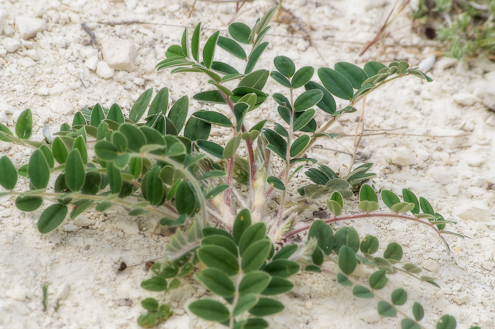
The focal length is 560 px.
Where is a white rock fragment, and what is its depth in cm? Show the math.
Pixel: (473, 211)
Edges: (452, 210), (489, 212)
Apparent size = √((489 - 452)² + (212 - 210)²) = 37 px
Real size ≈ 1.7 cm
Distance from the camera = focal length × real size / apparent size = 560 × 1.7 / 37 = 25.7 cm
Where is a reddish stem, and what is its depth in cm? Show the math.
Pixel: (363, 216)
Edges: (283, 237), (433, 225)
Apparent size = √((433 - 283)² + (237 - 225)²) = 150 px
Real size ≈ 5.7 cm
Distance from the camera = focal length × real size / apparent size = 560 × 5.7 / 150 = 21.3 cm
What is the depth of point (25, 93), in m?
0.256
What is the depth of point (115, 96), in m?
0.274
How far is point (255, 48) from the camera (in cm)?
22.4
